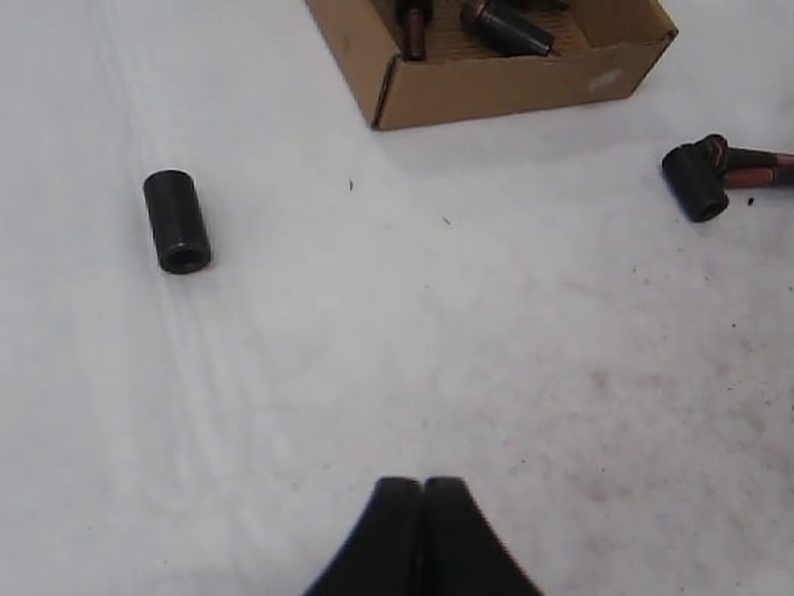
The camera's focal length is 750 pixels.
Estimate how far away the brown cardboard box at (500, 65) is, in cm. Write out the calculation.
True size ≈ 15.4 cm
Edges: (338, 65), (653, 65)
Size in pixels = 653 − 338 = 315 px
Depth = focal length × true size / size in pixels = 750 × 15.4 / 315 = 36.7 cm
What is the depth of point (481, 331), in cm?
28.9
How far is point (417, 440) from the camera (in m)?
0.26
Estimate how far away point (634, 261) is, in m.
0.33
